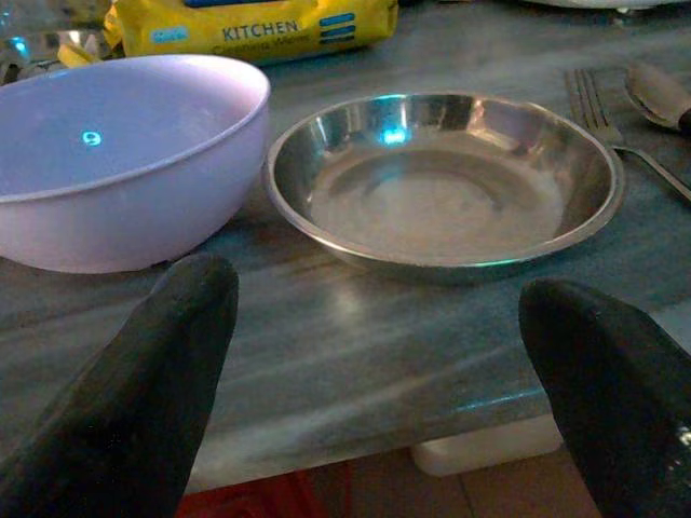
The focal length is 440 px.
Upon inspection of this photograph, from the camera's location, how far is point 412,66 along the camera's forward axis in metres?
0.363

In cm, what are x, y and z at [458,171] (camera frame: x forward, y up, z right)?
(22.9, 4.6, 5.7)

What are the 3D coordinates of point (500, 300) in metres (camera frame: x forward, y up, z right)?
(0.163, -0.016, 0.056)

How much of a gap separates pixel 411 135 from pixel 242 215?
0.106 metres

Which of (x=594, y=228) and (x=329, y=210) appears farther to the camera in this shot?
(x=329, y=210)

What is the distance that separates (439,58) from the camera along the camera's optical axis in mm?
375

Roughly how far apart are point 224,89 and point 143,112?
0.156ft

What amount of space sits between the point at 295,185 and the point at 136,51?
8.85 inches

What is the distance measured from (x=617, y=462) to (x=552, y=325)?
28mm

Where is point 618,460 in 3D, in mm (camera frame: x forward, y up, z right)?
(67, -31, 41)

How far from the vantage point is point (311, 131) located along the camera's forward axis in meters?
0.228

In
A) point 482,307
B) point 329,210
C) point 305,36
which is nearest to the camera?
point 482,307

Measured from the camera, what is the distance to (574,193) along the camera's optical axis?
198mm

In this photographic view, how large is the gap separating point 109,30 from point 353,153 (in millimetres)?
264

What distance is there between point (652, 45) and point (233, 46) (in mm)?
350

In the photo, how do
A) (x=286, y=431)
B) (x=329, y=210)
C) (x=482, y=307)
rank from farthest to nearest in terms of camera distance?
(x=329, y=210) → (x=482, y=307) → (x=286, y=431)

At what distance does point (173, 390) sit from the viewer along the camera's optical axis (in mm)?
67

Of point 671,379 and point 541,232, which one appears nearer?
point 671,379

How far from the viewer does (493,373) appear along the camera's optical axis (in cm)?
14.2

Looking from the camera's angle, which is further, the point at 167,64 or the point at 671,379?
the point at 167,64

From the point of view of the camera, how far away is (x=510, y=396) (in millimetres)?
136

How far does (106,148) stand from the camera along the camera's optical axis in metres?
0.219

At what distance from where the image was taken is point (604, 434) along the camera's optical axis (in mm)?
70
